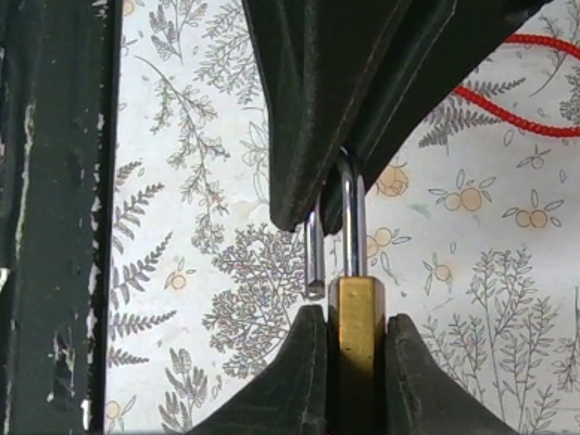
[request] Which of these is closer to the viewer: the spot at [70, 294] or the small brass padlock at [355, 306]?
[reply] small brass padlock at [355, 306]
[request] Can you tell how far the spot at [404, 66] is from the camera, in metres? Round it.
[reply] 0.12
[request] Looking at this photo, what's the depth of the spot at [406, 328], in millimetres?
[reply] 126
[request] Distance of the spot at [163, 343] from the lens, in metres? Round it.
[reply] 0.34
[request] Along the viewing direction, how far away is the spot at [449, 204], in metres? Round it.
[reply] 0.34
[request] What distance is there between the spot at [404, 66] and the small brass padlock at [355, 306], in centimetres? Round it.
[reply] 5
